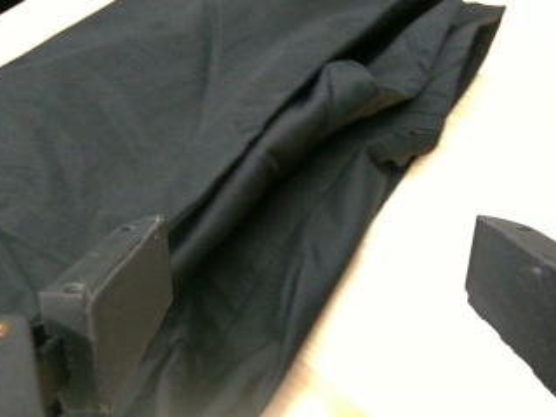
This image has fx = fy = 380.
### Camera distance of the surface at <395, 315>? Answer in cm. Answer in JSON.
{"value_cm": 15.5}

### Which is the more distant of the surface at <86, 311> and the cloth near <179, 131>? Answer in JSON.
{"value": "cloth near <179, 131>"}

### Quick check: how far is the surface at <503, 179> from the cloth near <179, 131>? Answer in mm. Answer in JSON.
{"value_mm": 154}

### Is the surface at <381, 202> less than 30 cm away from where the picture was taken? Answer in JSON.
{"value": true}

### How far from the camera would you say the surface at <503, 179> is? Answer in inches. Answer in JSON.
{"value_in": 7.1}

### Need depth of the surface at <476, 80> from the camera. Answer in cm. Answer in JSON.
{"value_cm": 21.8}

